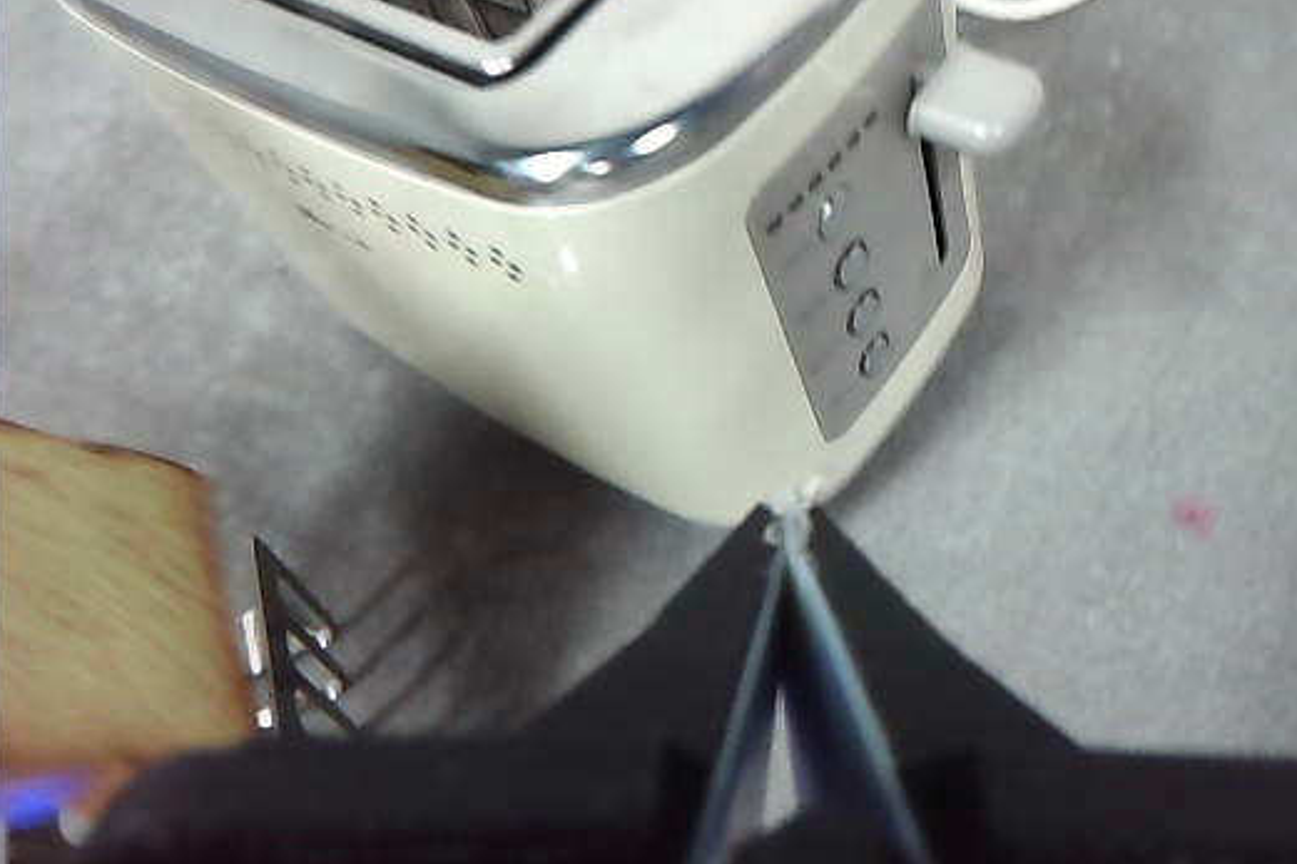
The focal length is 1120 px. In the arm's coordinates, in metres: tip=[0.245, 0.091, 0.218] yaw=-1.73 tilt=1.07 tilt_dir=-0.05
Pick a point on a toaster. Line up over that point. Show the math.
Toaster: at (551, 23)
Where the gripper would land: below the image
Offset right in the image ≈ -0.063 m
Offset up in the image ≈ 0.142 m
Image right, in the arm's axes = (cos(yaw), sin(yaw)) = (cos(-1.73), sin(-1.73)) = (-0.159, -0.987)
Image up, in the arm's axes = (-sin(yaw), cos(yaw)) = (0.987, -0.159)
Move = offset right · image right + offset up · image up = -0.063 · (-0.159, -0.987) + 0.142 · (0.987, -0.159) = (0.150, 0.040) m
Target = tip + move = (0.245, 0.091) + (0.150, 0.040) = (0.395, 0.131) m
Length of the move = √(0.150² + 0.040²) = 0.155 m
Lined up to begin with (within 0.02 m)? 0.155 ≥ 0.02, so no
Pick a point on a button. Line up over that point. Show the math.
Button: at (867, 309)
Where the gripper would land: below the image
Offset right in the image ≈ -0.005 m
Offset up in the image ≈ 0.133 m
Image right, in the arm's axes = (cos(yaw), sin(yaw)) = (cos(-1.73), sin(-1.73)) = (-0.159, -0.987)
Image up, in the arm's axes = (-sin(yaw), cos(yaw)) = (0.987, -0.159)
Move = offset right · image right + offset up · image up = -0.005 · (-0.159, -0.987) + 0.133 · (0.987, -0.159) = (0.132, -0.016) m
Target = tip + move = (0.245, 0.091) + (0.132, -0.016) = (0.377, 0.075) m
Length of the move = √(0.132² + (-0.016)²) = 0.133 m
Lined up to begin with (within 0.02 m)? 0.133 ≥ 0.02, so no
